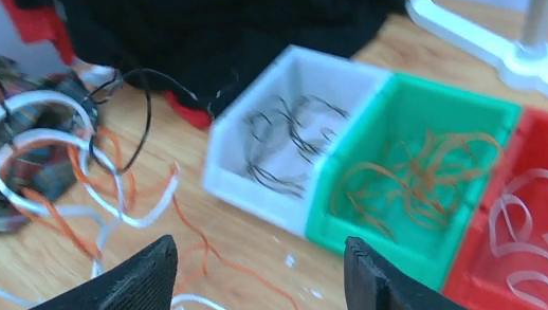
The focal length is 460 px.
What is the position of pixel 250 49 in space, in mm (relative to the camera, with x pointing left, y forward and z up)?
(30, 585, 132)

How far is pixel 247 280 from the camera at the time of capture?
1.333ft

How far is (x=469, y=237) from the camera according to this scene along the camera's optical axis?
0.323 m

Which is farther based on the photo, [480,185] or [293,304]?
[293,304]

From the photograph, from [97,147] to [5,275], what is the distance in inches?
7.09

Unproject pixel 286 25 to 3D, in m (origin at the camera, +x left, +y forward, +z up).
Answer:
(-0.017, 0.643, 0.177)

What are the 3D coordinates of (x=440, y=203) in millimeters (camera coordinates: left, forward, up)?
(-156, 420, -46)

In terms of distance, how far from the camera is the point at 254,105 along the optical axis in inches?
18.27

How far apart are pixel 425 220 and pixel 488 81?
223mm

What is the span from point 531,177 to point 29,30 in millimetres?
533

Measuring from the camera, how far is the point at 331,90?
1.650ft

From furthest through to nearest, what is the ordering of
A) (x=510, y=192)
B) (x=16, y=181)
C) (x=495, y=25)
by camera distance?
(x=495, y=25) > (x=16, y=181) > (x=510, y=192)

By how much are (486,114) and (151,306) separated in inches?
14.69

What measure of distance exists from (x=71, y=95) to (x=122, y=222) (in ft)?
0.651

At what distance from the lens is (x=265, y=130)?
0.493m

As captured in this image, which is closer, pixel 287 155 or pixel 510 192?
pixel 510 192

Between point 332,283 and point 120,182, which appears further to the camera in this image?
point 120,182

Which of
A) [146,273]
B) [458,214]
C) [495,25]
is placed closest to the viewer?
[146,273]

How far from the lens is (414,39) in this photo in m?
0.615

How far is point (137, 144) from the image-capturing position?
559mm

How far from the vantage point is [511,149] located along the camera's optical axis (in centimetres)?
36.2

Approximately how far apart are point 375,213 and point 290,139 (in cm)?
13.7

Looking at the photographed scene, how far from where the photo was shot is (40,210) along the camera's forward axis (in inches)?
19.64
